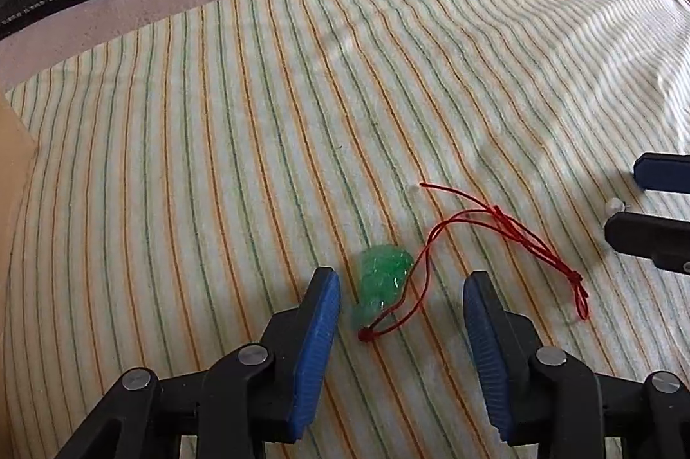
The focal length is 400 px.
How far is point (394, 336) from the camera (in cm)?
11.9
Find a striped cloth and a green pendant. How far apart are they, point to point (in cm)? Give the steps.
Striped cloth: at (525, 82), depth ≈ 18.9 cm
Green pendant: at (382, 283), depth ≈ 12.7 cm
Difference in the image plane ≈ 10.8 cm
Depth difference = 18.9 - 12.7 = 6.2 cm
Straight-line distance = √(difference in the image plane² + depth difference²) = √(10.8² + 6.2²) = 12.5 cm
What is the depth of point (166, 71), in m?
0.163
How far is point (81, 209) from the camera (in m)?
0.121
